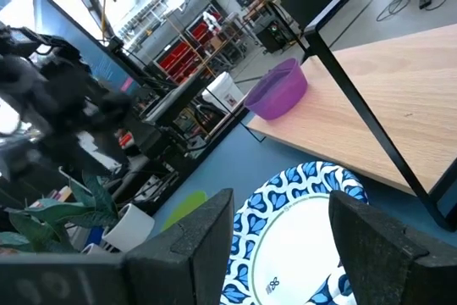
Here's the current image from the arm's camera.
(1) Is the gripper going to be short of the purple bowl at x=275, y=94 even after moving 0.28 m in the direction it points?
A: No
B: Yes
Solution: B
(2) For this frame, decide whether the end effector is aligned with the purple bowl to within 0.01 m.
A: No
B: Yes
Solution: A
